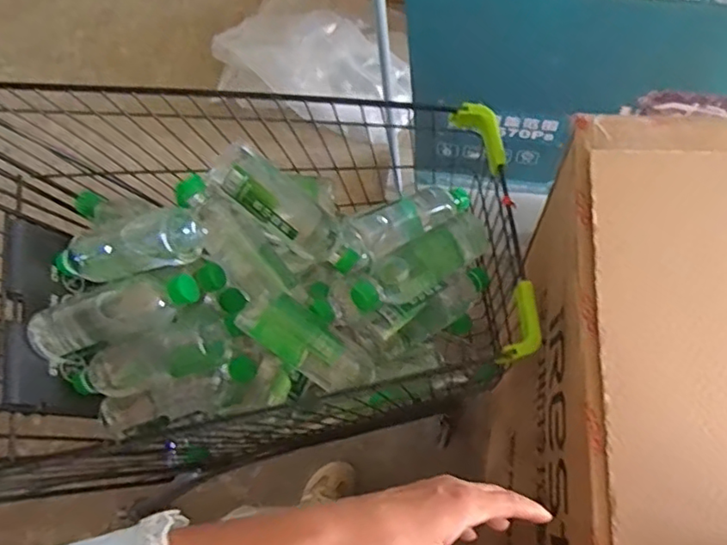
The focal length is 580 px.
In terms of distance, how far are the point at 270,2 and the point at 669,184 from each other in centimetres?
136.3

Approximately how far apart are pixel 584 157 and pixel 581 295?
14.2 cm

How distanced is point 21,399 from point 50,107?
1.061 feet

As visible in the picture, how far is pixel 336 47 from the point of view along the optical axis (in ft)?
5.015

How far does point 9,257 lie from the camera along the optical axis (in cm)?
75.4

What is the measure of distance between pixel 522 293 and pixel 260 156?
0.388 m

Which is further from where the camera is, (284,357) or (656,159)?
(284,357)

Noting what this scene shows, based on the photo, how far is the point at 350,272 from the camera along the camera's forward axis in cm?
75.0

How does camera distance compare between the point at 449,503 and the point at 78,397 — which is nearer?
the point at 449,503

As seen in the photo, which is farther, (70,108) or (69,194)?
(69,194)

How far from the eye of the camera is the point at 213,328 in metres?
0.708

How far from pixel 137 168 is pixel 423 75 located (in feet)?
1.551

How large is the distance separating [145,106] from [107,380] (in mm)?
332

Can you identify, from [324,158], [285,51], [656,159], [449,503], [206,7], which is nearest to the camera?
[449,503]

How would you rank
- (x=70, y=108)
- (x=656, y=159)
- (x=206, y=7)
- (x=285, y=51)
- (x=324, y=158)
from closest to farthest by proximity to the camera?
1. (x=656, y=159)
2. (x=70, y=108)
3. (x=324, y=158)
4. (x=285, y=51)
5. (x=206, y=7)

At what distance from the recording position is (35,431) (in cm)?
70.9

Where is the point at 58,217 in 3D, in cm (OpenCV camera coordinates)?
(-37.8, -6.4, 82.1)

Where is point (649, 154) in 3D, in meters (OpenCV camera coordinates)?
(0.293, -0.120, 0.572)

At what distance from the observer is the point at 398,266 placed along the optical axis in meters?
0.717

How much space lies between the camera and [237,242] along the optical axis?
2.614 ft

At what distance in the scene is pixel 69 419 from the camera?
2.448ft

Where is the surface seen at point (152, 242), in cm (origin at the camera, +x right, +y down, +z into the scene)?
(-23.4, -3.0, 72.1)

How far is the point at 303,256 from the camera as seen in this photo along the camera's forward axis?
82.5 cm
